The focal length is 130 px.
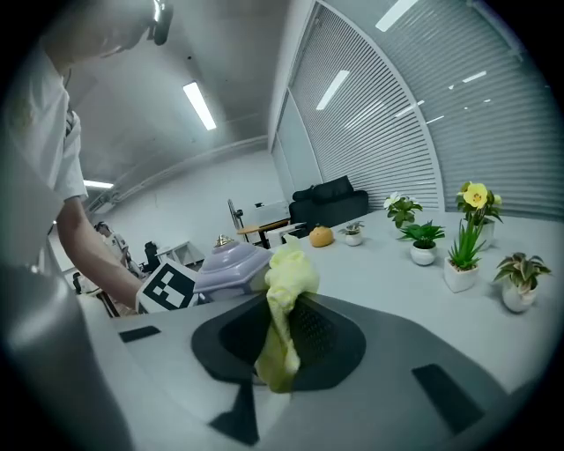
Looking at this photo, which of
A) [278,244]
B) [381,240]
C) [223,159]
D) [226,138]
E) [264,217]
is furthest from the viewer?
[223,159]

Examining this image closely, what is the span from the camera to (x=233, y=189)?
355.6cm

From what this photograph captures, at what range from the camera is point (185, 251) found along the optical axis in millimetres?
3452

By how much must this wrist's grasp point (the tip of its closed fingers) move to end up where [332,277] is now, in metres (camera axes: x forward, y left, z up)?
(0.201, -0.140, -0.084)

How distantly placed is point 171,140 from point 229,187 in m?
1.930

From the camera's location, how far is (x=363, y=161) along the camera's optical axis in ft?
2.669

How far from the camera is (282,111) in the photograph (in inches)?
70.58

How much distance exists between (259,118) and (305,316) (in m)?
3.731

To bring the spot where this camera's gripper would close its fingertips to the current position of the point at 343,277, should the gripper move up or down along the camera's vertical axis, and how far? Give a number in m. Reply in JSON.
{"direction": "down", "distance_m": 0.079}

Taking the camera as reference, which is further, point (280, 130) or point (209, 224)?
point (209, 224)

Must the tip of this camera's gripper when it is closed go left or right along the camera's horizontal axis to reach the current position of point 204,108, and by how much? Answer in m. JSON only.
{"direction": "left", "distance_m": 1.310}

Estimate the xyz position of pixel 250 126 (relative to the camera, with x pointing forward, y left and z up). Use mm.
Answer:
(2882, 742, 2471)

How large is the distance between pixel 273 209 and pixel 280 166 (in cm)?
175.8

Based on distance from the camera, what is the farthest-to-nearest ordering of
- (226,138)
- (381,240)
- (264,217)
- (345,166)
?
1. (226,138)
2. (264,217)
3. (345,166)
4. (381,240)

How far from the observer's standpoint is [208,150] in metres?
3.096

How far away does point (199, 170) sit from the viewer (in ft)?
10.988

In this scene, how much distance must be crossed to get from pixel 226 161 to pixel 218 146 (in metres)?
0.476

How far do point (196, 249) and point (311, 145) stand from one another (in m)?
3.912

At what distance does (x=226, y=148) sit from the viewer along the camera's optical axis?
3150 millimetres

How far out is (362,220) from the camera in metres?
0.692

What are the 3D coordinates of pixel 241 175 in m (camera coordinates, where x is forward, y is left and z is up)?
(3.556, 1.105, 1.362)

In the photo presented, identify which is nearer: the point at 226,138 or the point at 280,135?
the point at 280,135

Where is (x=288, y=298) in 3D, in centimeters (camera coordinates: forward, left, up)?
(9.1, -0.6, -5.5)

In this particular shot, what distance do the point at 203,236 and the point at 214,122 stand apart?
9.566 feet

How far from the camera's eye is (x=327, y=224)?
1038mm

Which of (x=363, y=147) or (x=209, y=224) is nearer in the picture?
(x=363, y=147)

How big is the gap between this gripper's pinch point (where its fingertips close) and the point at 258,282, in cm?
1.5
